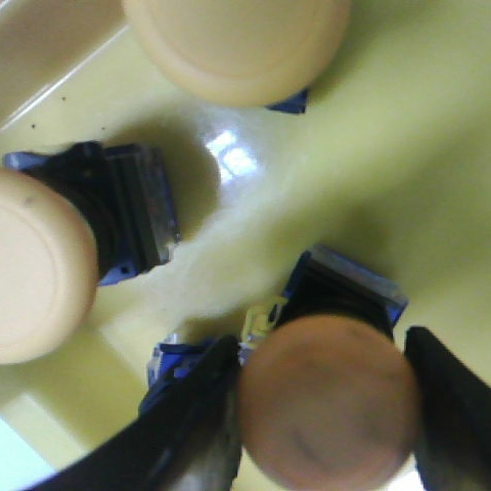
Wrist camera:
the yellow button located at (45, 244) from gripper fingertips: 65 mm.
